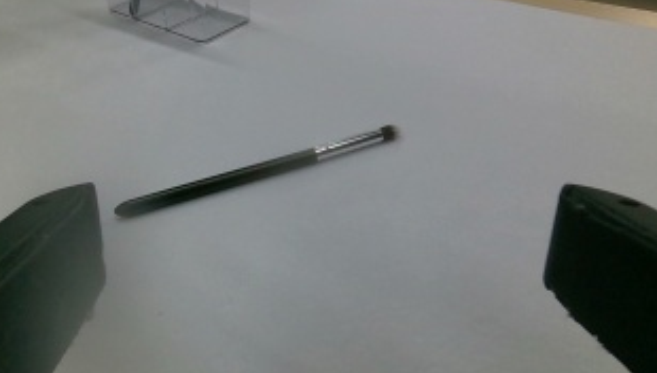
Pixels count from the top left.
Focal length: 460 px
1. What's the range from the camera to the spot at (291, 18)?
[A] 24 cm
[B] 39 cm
B
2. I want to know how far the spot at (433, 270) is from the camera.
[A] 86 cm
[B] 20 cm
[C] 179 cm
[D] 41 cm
B
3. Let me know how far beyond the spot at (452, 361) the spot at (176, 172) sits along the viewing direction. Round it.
7 cm
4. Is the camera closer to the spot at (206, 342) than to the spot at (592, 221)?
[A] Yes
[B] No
B
